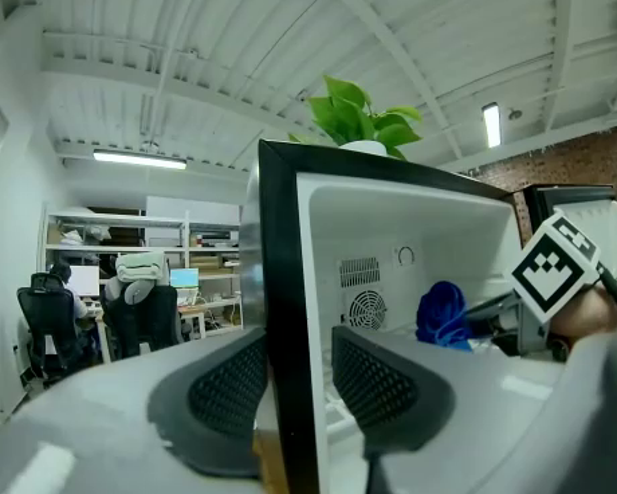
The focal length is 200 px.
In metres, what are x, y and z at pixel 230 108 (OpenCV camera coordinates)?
(-0.828, -1.469, 1.764)

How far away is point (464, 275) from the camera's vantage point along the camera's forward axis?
34.1 cm

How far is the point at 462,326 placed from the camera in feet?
0.691

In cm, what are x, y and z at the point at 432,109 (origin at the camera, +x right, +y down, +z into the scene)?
(152.1, -160.8, 190.7)

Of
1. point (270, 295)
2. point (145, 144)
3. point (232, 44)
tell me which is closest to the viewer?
point (270, 295)

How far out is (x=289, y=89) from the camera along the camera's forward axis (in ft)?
5.780

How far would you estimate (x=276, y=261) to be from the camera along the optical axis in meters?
0.104

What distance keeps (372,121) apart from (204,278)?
3.105 metres

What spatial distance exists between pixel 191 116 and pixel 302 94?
136.7 centimetres

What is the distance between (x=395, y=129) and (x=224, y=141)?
2970 millimetres

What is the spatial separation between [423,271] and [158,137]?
3289 mm

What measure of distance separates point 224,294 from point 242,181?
82.09 inches

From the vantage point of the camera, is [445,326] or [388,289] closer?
[445,326]

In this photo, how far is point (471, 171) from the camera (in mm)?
2969

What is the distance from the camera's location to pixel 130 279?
0.951 metres

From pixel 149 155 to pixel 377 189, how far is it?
2937mm

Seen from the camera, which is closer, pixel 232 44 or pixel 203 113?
pixel 232 44

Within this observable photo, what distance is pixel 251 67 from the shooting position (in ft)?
4.662

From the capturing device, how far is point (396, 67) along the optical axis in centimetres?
148.5

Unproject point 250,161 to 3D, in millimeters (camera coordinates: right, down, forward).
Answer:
(-1006, -1468, 3216)

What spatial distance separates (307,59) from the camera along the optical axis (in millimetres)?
1402

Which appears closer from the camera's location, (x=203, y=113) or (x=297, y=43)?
(x=297, y=43)

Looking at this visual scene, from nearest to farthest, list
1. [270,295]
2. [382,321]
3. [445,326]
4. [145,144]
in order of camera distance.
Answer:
[270,295] < [445,326] < [382,321] < [145,144]
